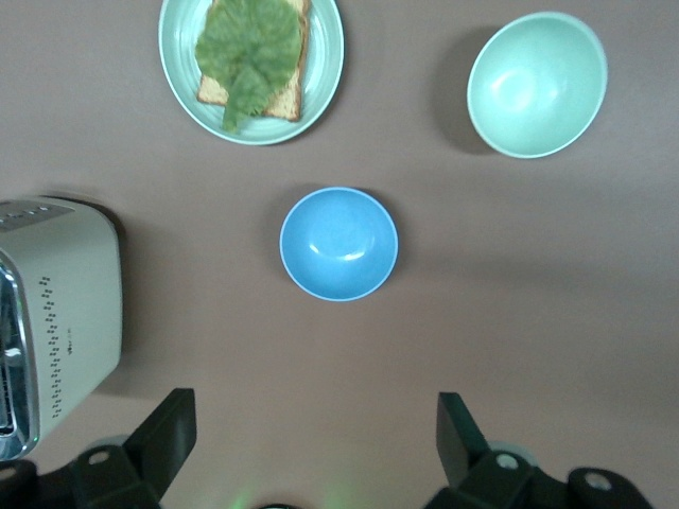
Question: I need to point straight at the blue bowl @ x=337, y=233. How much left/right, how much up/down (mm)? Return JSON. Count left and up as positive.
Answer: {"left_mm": -4, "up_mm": 63}

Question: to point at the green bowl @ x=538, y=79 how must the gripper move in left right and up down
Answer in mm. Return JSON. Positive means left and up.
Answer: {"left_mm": -222, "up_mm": 233}

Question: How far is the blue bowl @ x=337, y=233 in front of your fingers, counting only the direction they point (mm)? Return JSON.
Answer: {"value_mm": 352}

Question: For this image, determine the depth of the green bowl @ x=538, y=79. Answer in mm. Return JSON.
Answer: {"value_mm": 444}

